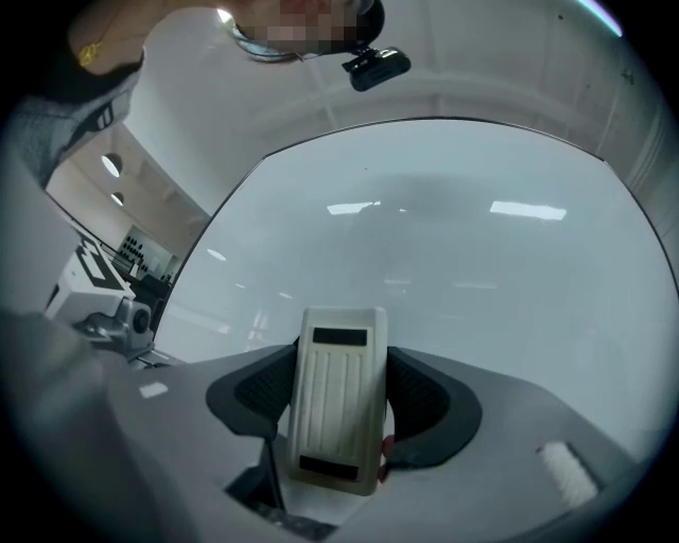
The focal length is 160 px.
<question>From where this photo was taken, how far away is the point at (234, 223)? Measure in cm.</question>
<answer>32.3 cm</answer>
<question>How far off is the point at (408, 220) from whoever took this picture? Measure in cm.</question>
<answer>17.2 cm</answer>
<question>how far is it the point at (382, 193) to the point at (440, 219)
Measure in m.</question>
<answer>0.087 m</answer>
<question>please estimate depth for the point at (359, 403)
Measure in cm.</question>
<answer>6.7 cm</answer>
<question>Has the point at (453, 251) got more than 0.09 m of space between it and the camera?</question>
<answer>Yes</answer>
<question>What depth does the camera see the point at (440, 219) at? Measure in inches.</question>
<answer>6.2 in</answer>
